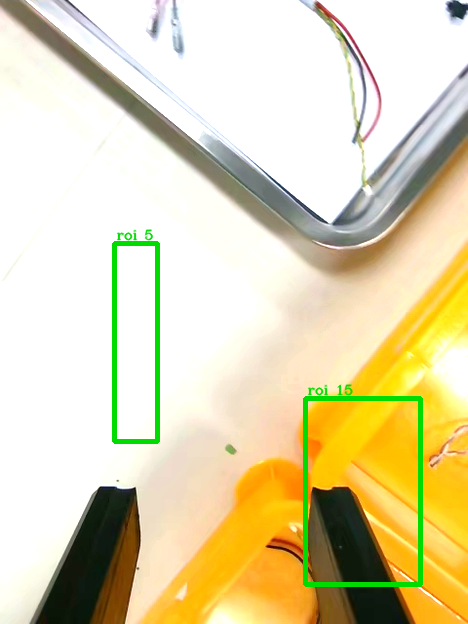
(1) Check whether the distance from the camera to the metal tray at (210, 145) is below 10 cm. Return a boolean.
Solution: False
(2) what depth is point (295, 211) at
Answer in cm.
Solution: 24.4 cm
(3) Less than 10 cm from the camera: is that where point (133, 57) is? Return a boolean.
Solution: False
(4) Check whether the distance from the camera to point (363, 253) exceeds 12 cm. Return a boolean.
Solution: True
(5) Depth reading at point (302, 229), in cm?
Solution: 24.4 cm
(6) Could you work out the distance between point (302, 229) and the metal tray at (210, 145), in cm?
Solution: 7.9 cm
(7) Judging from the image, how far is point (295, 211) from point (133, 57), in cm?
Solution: 14.2 cm
